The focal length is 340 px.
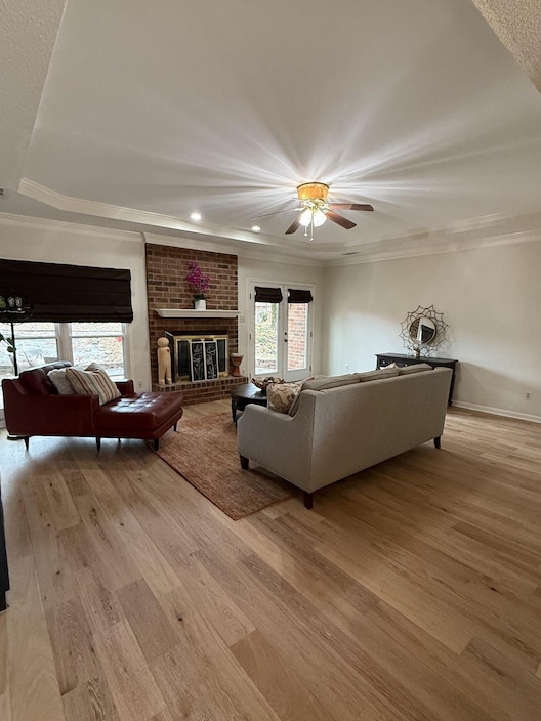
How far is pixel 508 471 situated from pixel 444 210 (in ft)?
9.45

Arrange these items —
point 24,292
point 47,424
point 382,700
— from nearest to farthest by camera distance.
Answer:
point 382,700 → point 47,424 → point 24,292

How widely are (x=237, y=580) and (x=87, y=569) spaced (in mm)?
827

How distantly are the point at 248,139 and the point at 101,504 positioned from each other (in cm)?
279

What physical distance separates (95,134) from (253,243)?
3038 mm

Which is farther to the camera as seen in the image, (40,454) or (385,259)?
(385,259)

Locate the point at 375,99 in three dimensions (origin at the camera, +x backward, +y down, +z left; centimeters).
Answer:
(-195, -147, -60)

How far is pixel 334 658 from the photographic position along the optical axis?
53.7 inches

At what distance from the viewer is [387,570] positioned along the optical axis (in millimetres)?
1836

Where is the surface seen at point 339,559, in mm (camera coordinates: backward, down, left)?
(-1915, 1144, -399)

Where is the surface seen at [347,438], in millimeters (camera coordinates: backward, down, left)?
(-2517, 588, -581)

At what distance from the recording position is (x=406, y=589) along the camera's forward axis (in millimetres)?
1711

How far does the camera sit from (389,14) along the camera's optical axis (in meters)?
1.44

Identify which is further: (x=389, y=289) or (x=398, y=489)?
(x=389, y=289)

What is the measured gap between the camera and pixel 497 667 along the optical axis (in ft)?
4.36

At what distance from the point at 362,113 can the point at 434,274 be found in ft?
12.7

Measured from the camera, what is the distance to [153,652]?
139cm

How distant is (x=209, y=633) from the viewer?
1.47 metres

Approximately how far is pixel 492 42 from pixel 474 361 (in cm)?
431

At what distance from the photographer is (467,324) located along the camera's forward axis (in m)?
5.04

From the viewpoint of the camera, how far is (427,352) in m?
5.57

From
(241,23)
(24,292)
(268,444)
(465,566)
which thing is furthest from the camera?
(24,292)
